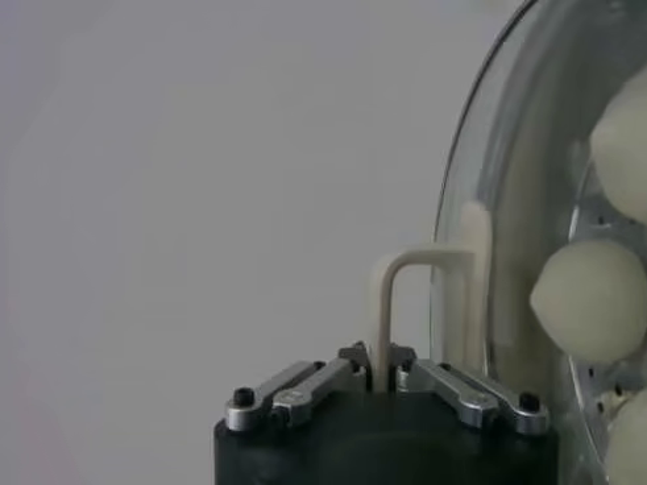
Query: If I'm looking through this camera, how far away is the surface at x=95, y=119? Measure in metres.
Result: I'd say 0.536 m.
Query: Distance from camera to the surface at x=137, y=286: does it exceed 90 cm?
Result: Nope
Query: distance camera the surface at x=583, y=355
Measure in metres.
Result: Looks like 0.239 m.
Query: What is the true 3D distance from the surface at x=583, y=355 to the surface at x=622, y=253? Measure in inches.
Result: ~2.5 in
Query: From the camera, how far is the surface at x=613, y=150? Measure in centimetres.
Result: The surface at x=613, y=150 sits about 22.4 cm away.
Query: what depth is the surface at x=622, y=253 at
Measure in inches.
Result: It's about 9.4 in away.
